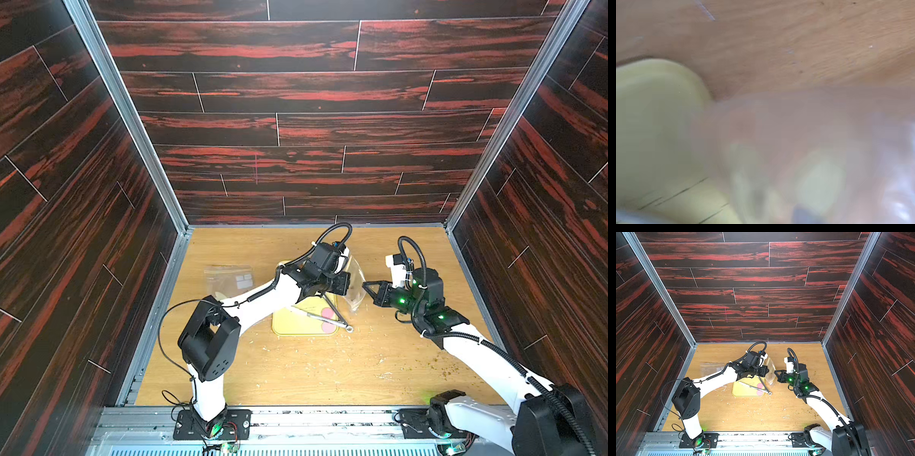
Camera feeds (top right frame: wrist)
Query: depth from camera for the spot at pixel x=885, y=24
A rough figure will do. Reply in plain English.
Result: It's 0.31 m away.
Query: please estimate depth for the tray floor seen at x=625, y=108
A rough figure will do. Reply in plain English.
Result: The tray floor seen at x=625, y=108 sits about 0.26 m away.
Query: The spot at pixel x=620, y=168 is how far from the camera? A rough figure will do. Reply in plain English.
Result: About 0.24 m.
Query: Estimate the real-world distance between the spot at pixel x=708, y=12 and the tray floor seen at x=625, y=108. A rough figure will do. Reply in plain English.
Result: Looks like 0.11 m.
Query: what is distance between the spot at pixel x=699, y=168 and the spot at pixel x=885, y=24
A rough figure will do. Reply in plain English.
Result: 0.24 m or so.
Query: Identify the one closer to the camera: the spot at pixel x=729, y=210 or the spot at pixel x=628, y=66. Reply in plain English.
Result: The nearer one is the spot at pixel x=729, y=210.
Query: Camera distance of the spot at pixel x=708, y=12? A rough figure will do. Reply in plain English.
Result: The spot at pixel x=708, y=12 sits about 0.30 m away.
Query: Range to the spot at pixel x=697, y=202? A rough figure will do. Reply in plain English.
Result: About 0.24 m.
